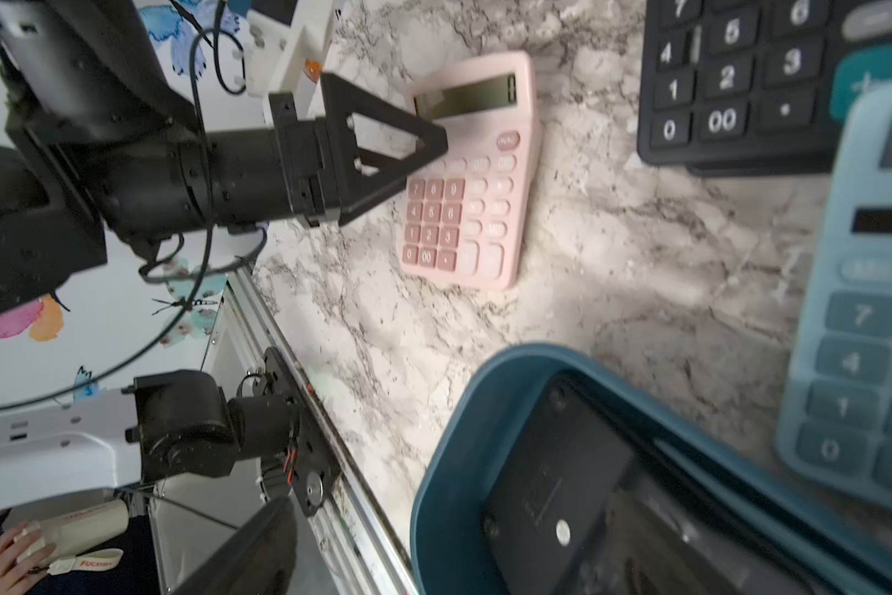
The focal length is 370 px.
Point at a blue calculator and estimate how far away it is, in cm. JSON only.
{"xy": [874, 406], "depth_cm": 14.0}
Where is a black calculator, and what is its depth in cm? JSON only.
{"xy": [760, 56], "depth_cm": 15.8}
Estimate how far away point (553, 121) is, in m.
0.258
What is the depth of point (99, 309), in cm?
52.5
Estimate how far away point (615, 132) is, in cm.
23.0
